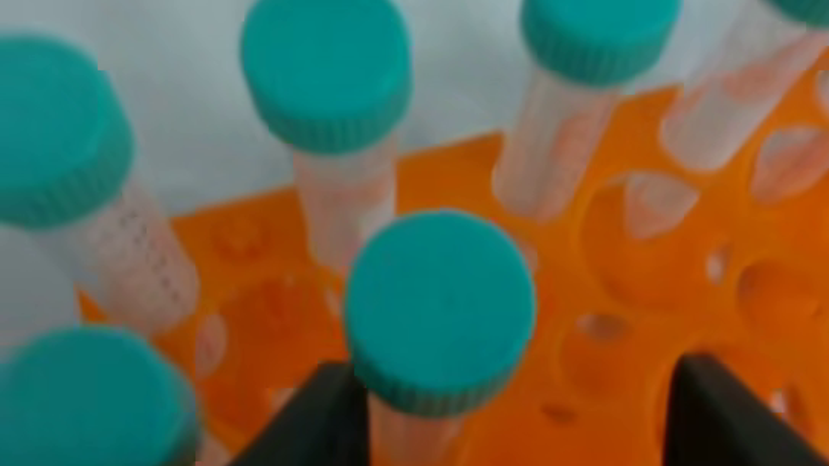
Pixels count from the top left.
### I want to know how far the rack is from the camera.
around 7.2in

### Hey, how wide's the teal-capped test tube?
around 0.7in

### What distance separates the rack located at (764, 286) from the teal-capped test tube located at (437, 306)?
around 4.4in

